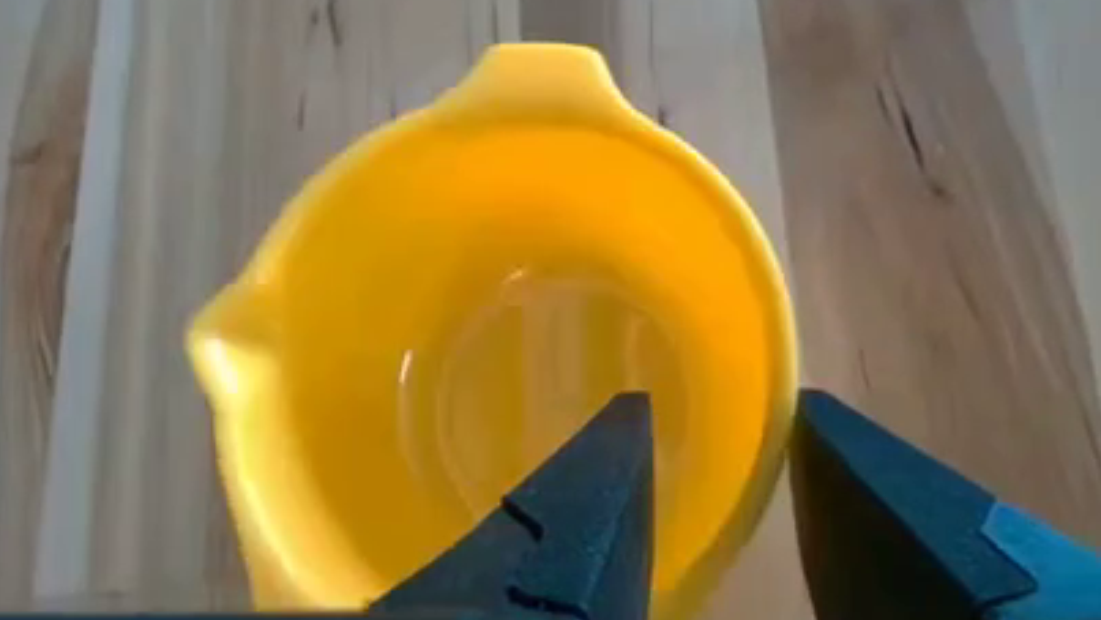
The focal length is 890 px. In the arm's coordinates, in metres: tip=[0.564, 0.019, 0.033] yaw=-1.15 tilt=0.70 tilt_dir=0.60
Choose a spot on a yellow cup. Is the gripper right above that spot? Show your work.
Yellow cup: pixel (512, 269)
Where the gripper would land: (734, 425)
Gap right in the image ≈ -0.035 m
Gap up in the image ≈ 0.028 m
Image right, in the arm's axes = (cos(yaw), sin(yaw)) = (cos(-1.15), sin(-1.15)) = (0.408, -0.913)
Image up, in the arm's axes = (-sin(yaw), cos(yaw)) = (0.913, 0.408)
Move = gap right × image right + gap up × image up = -0.035 × (0.408, -0.913) + 0.028 × (0.913, 0.408) = (0.011, 0.043) m
Goal = tip + move = (0.564, 0.019) + (0.011, 0.043) = (0.575, 0.062) m
Length of the move = √(0.011² + 0.043²) = 0.044 m
Lined up (within 0.02 m)? 0.044 ≥ 0.02, so no
